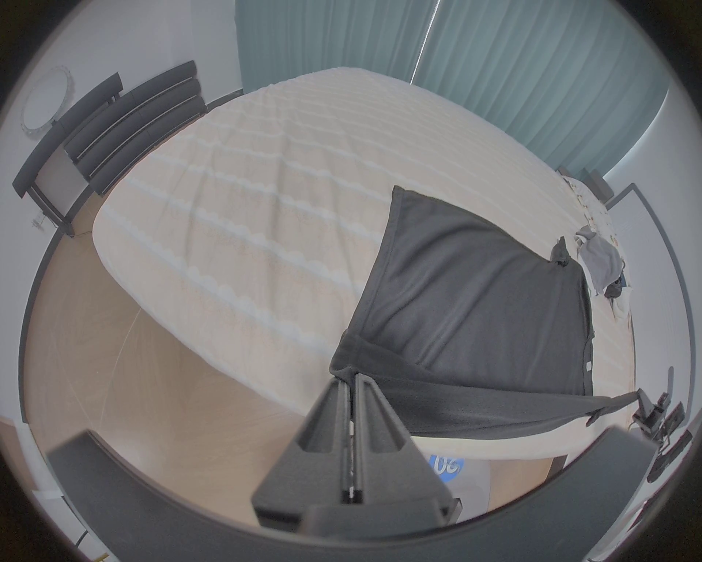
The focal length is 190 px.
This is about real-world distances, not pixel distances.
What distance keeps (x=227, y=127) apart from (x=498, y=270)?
62.5 centimetres

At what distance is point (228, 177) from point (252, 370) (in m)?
0.29

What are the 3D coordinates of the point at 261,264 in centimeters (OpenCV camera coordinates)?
(-10.3, -1.9, 20.9)

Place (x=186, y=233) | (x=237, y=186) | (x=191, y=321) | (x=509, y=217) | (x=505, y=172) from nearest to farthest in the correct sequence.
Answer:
(x=191, y=321) → (x=186, y=233) → (x=237, y=186) → (x=509, y=217) → (x=505, y=172)

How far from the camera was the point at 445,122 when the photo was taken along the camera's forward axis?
1.647 ft

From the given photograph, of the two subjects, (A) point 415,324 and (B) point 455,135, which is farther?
(B) point 455,135

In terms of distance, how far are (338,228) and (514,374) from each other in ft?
1.06

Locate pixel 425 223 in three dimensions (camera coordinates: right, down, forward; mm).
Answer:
(112, -85, 264)

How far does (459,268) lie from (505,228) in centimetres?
20.1

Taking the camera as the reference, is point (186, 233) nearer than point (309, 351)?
No

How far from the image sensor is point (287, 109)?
378 millimetres

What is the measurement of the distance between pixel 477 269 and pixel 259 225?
315 mm

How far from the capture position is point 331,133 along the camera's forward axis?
1.119ft

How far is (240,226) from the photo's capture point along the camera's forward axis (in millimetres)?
223

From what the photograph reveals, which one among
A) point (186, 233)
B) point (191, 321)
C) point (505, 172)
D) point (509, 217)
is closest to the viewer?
point (191, 321)

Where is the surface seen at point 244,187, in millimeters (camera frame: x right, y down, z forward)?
(-161, -143, 249)

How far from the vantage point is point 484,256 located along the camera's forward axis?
266 mm

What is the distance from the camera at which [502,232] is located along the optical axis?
0.30 metres

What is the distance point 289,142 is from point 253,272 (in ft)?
0.91

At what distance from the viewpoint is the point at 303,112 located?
376mm

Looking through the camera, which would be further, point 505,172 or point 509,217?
point 505,172

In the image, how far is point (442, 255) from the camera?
24.9 cm

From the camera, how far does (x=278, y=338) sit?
7.25 inches
